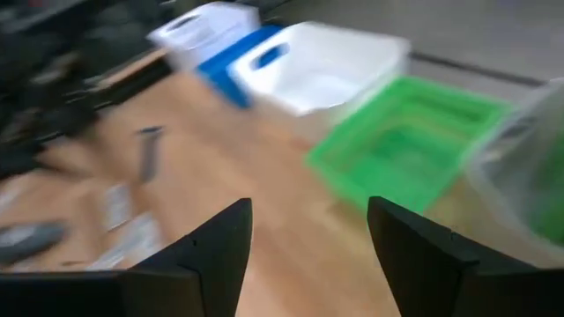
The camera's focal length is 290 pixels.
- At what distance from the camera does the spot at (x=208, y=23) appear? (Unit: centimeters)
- 64.5 centimeters
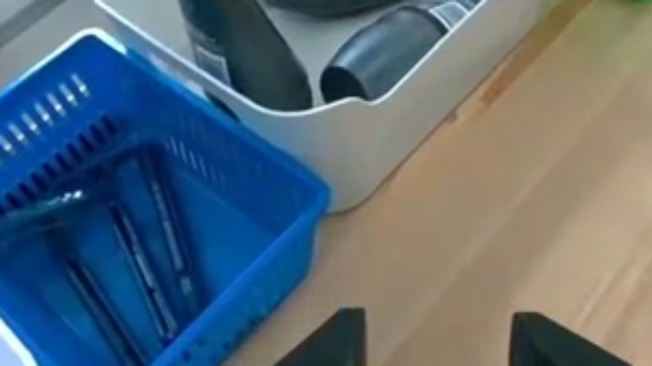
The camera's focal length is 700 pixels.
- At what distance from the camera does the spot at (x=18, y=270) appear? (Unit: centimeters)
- 31.7 centimeters
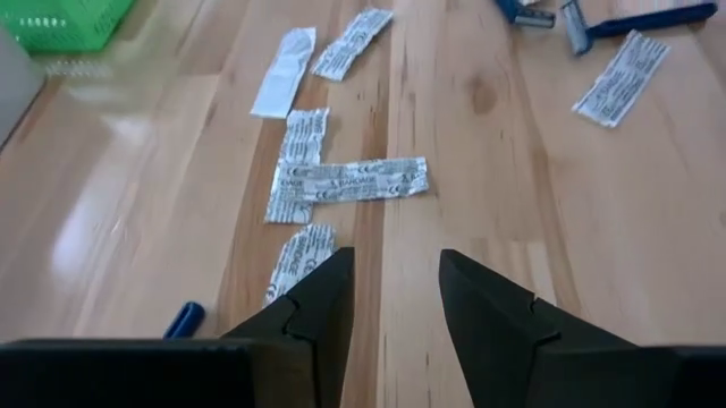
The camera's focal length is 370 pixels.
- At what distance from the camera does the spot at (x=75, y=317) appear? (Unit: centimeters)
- 19.8 centimeters
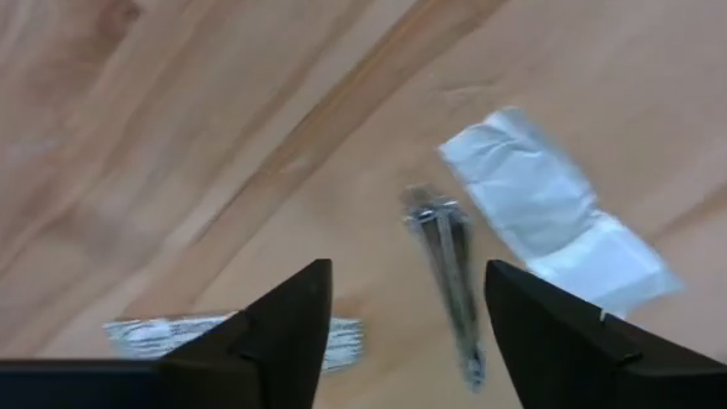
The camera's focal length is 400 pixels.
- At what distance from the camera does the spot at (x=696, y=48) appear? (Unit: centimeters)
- 10.0 centimeters
